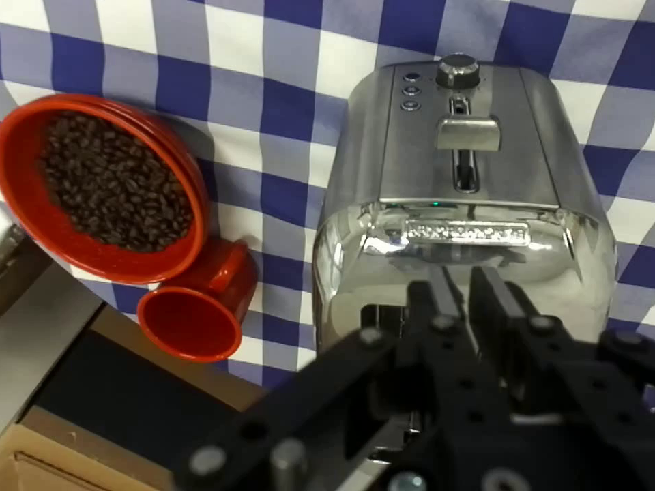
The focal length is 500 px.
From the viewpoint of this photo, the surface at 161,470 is 0.828 m away.
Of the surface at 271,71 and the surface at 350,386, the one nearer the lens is the surface at 350,386.
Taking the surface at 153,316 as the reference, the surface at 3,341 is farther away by 0.674 m.
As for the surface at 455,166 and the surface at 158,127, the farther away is the surface at 158,127.
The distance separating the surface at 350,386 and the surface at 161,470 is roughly 0.842 m.
